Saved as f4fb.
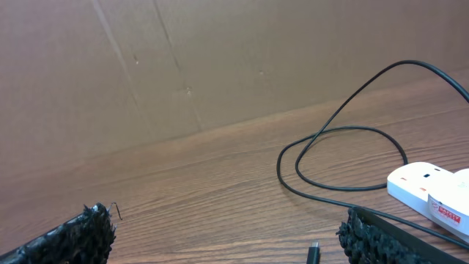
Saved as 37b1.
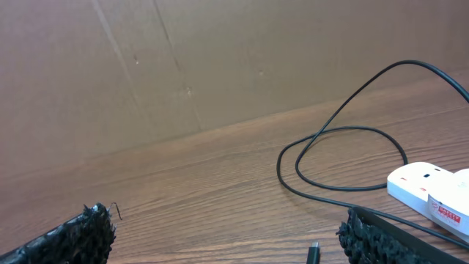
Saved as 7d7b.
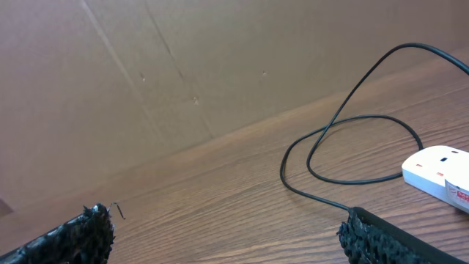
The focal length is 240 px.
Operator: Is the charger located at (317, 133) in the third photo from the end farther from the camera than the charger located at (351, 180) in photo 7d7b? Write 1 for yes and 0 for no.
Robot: 1
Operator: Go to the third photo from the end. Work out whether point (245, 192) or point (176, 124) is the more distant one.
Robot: point (176, 124)
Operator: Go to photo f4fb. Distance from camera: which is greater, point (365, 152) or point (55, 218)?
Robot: point (55, 218)
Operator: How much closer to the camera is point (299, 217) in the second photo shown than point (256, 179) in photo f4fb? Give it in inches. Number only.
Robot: 3.8
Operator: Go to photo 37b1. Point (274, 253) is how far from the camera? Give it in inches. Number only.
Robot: 10.9
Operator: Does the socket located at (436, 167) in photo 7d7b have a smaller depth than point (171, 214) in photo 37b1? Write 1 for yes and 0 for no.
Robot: 1
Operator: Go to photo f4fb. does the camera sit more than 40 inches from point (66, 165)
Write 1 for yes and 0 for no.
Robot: 0
